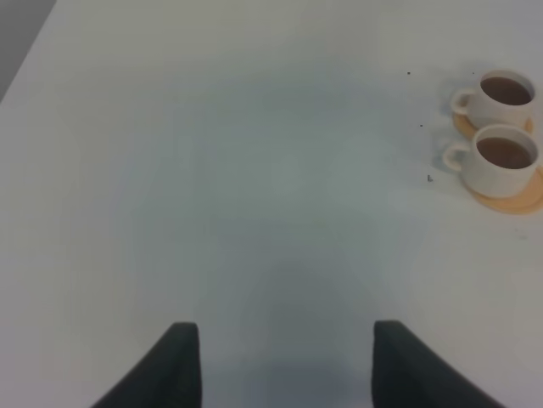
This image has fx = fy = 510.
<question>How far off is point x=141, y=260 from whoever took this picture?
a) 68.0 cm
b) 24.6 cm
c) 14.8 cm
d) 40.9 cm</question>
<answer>d</answer>
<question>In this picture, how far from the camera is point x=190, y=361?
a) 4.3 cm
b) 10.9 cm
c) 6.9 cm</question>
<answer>b</answer>
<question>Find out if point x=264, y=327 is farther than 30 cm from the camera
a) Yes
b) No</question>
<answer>a</answer>
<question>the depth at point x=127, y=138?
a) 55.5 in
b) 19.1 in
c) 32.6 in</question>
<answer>b</answer>
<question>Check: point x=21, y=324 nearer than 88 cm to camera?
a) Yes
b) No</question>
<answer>a</answer>
